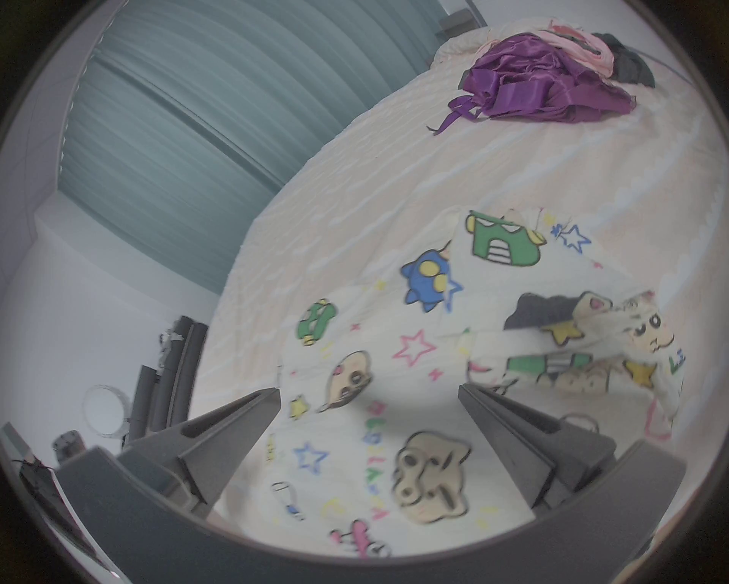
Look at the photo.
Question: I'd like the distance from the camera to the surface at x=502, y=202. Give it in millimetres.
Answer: 143 millimetres.

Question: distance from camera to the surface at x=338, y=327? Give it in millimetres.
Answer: 159 millimetres.

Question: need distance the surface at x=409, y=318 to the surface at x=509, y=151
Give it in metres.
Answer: 0.220 metres.

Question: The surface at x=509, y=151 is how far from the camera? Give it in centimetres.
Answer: 15.7 centimetres.

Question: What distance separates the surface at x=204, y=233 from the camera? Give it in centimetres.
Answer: 142.9 centimetres.

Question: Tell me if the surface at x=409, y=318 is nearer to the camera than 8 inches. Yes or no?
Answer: Yes.

